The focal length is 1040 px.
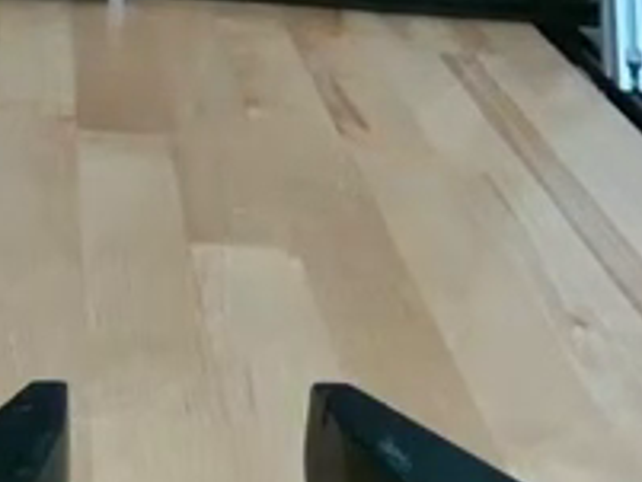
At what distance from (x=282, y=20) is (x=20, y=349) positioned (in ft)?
1.282

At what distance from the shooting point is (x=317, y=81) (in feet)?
2.065

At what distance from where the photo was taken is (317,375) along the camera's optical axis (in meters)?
0.397

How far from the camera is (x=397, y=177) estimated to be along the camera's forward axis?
54.5 cm

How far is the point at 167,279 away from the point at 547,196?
22.2cm

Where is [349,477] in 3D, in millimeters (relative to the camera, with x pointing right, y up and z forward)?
(2, -21, 93)

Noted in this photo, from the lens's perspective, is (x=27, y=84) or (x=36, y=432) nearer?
(x=36, y=432)

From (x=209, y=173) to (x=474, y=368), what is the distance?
16.5 centimetres

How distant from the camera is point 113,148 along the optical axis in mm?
512

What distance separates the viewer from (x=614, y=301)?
0.485 meters

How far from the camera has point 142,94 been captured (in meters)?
0.568

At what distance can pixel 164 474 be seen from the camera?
1.099ft

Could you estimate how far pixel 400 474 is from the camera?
8.6 centimetres

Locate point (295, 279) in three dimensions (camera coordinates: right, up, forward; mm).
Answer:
(-13, -16, 449)

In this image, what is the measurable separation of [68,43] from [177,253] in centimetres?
22.6

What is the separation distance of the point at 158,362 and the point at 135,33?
0.319 m

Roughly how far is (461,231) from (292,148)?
9.9cm

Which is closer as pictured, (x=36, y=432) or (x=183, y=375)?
(x=36, y=432)

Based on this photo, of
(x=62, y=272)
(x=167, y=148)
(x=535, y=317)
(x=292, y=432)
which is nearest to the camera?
(x=292, y=432)

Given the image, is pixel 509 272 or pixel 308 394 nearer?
pixel 308 394

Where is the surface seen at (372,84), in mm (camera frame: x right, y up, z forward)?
(27, 93, 640)

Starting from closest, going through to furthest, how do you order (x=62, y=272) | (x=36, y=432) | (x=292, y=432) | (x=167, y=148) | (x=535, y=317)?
(x=36, y=432) < (x=292, y=432) < (x=62, y=272) < (x=535, y=317) < (x=167, y=148)

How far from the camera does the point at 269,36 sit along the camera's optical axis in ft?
2.218
